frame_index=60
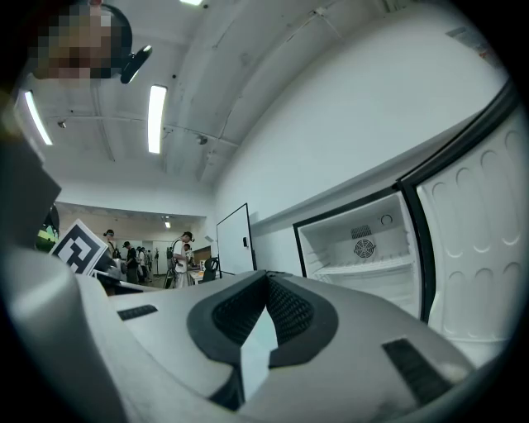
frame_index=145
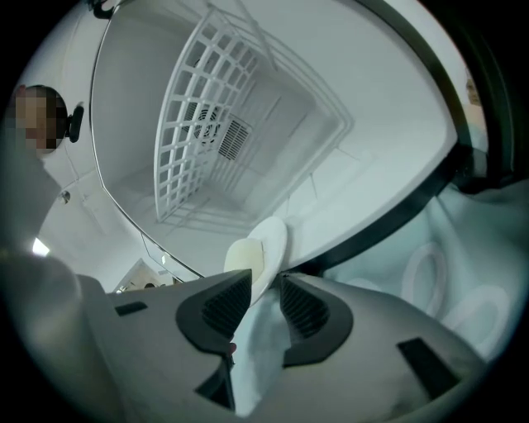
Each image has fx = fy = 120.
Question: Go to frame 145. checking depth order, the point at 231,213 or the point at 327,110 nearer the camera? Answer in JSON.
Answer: {"value": "point at 327,110"}

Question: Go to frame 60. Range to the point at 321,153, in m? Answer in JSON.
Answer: {"value_m": 0.946}

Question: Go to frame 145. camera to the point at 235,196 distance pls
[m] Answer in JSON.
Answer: {"value_m": 0.353}

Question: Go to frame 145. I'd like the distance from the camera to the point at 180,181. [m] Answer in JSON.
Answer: {"value_m": 0.220}

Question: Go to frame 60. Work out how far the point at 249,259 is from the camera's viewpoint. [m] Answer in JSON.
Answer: {"value_m": 1.391}

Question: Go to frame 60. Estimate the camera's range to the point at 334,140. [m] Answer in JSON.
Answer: {"value_m": 0.852}

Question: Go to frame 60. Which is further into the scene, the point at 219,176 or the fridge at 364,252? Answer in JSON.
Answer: {"value": "point at 219,176"}

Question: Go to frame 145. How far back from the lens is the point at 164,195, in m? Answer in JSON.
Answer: {"value_m": 0.199}

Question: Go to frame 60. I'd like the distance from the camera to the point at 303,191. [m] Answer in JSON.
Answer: {"value_m": 1.080}

